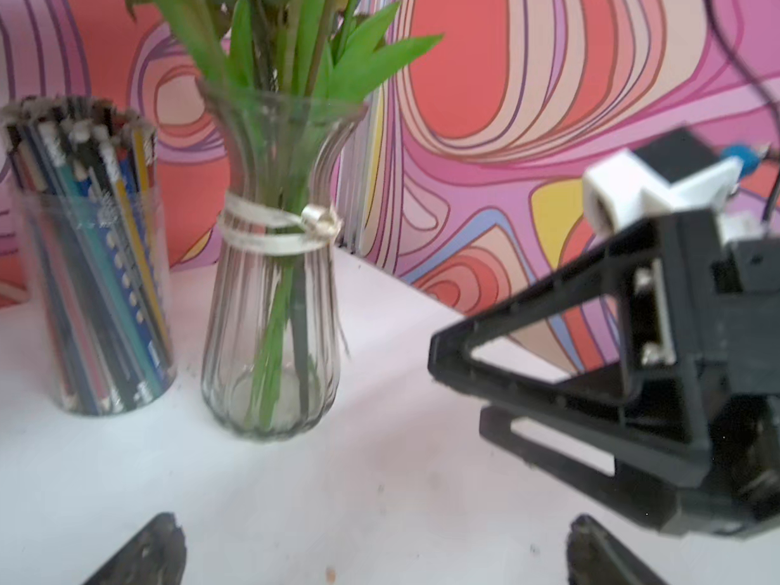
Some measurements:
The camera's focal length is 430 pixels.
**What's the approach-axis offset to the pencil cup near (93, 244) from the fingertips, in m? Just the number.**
0.18

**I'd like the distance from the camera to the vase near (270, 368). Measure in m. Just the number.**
0.28

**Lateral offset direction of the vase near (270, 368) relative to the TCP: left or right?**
left

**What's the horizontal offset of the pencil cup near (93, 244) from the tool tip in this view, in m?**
left by 0.17

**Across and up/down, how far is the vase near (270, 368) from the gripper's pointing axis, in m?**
left by 0.06, down by 0.08

